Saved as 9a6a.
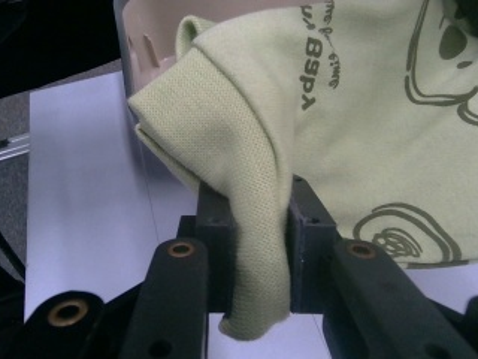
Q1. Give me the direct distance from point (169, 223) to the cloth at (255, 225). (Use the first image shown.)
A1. Roughly 0.189m.

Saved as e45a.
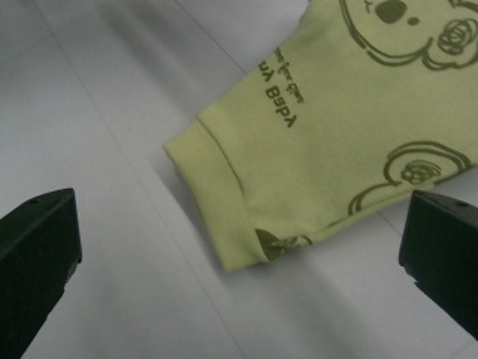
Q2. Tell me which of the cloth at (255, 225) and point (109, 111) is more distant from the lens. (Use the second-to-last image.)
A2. Point (109, 111) is further.

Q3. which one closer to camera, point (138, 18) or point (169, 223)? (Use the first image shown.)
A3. Point (169, 223) is closer.

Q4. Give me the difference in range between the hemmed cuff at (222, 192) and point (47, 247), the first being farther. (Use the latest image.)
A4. About 0.076m further away.

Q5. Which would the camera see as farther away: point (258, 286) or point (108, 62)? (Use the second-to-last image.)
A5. Point (108, 62), I'd say.

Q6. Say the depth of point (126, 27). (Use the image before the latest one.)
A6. About 0.282m from the camera.

